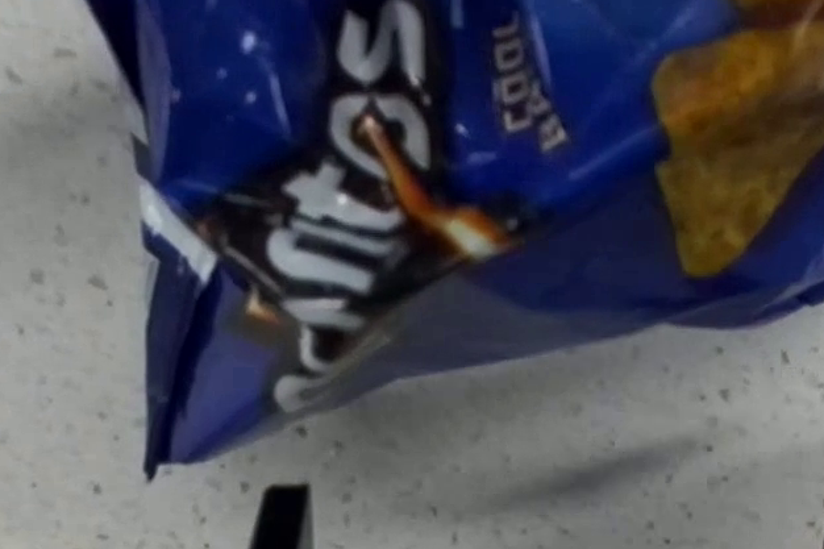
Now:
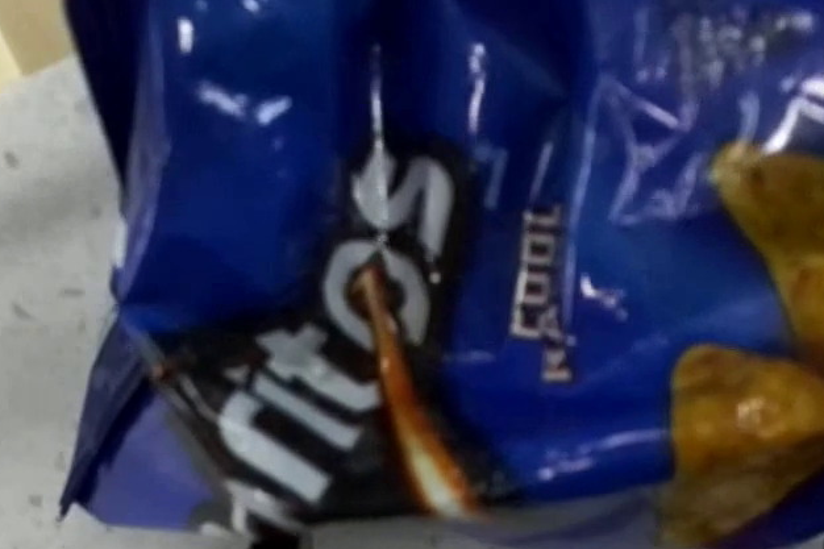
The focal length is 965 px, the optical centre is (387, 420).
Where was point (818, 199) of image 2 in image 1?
out of view
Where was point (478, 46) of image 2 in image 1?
out of view
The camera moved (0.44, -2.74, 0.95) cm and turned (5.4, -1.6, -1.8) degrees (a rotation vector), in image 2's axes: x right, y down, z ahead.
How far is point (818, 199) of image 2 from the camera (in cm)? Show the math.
In image 1: out of view, so can't triangulate
Estimated depth ~ 9.1 cm
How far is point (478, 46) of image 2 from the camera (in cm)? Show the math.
In image 1: out of view, so can't triangulate
Estimated depth ~ 9.2 cm
